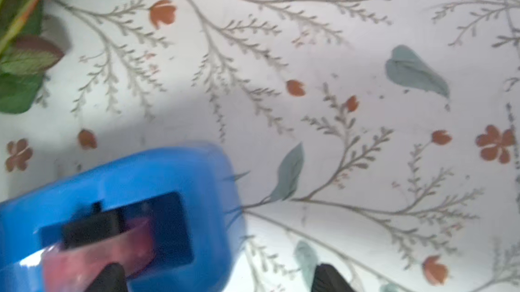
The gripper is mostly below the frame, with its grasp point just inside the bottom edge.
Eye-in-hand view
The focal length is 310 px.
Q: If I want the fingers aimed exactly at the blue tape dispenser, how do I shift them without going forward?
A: Go 1.1 in to the left and 0.6 in up.
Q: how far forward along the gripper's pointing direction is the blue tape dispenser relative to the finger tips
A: The blue tape dispenser is 0.7 in ahead.
